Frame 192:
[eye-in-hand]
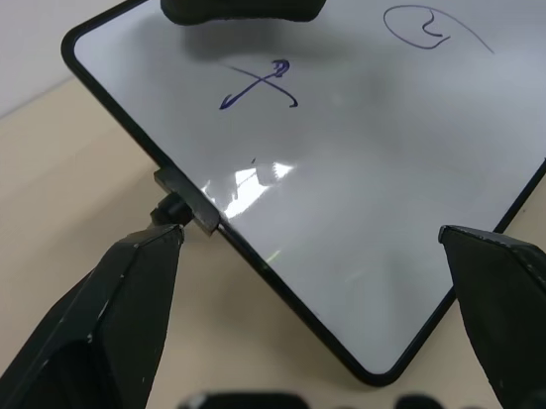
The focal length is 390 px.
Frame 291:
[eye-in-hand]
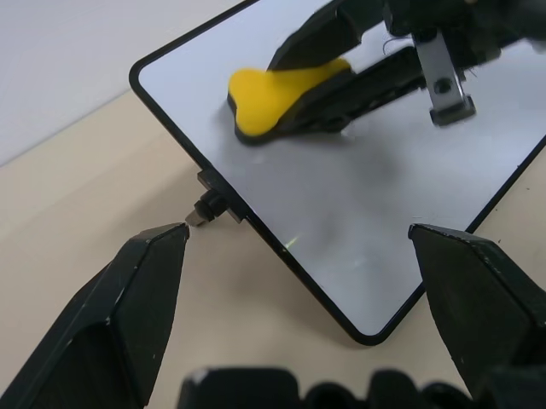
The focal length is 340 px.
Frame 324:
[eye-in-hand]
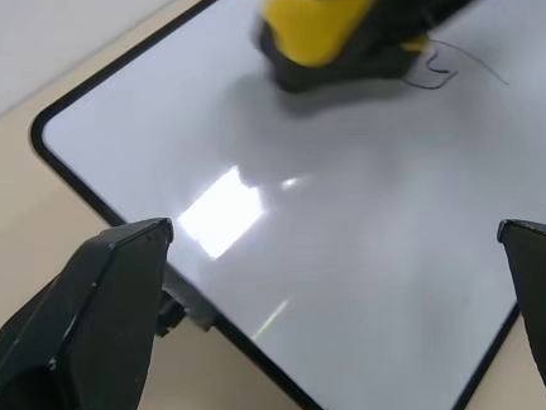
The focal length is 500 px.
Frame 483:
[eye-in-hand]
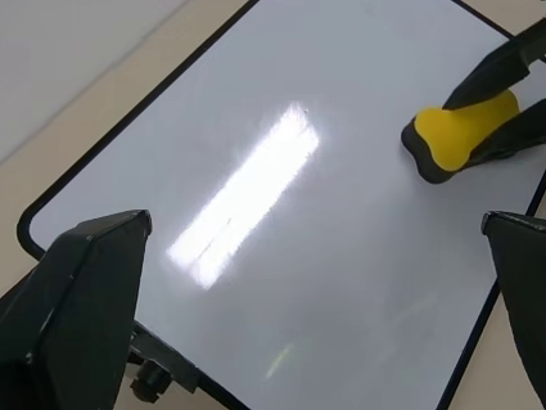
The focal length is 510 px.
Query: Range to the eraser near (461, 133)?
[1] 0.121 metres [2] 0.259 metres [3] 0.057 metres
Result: 2
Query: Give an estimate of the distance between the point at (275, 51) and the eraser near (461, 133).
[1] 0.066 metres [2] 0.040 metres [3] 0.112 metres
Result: 3
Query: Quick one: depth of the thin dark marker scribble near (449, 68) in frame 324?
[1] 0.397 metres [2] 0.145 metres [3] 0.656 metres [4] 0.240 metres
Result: 4
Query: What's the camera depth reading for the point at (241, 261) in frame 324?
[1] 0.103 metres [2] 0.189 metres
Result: 2
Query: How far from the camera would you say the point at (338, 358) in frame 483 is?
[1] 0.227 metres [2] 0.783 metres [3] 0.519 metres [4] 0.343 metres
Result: 1
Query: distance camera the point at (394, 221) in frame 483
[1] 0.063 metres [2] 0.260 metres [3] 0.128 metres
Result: 2
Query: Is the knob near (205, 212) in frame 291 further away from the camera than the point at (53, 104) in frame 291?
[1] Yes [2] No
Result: 2
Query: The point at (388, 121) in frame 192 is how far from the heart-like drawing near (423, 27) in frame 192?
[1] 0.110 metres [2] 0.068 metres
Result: 2
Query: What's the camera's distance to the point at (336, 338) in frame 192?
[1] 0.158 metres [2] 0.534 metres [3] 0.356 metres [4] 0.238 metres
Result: 1
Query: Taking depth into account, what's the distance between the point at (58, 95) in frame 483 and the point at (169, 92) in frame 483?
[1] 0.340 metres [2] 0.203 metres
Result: 2
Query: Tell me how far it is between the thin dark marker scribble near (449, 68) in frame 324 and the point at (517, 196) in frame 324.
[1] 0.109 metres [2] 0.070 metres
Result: 2
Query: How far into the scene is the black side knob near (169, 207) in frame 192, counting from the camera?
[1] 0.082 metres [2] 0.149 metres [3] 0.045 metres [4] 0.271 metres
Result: 2
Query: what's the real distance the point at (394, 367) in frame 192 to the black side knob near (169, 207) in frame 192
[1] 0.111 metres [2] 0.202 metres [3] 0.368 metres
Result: 1
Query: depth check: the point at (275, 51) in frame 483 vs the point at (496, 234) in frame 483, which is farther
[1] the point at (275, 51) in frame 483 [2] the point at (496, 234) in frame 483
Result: 1
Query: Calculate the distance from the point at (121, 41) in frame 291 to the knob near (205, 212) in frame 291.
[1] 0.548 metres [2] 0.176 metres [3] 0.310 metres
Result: 3
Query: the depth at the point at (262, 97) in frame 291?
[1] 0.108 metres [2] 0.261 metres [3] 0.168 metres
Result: 3
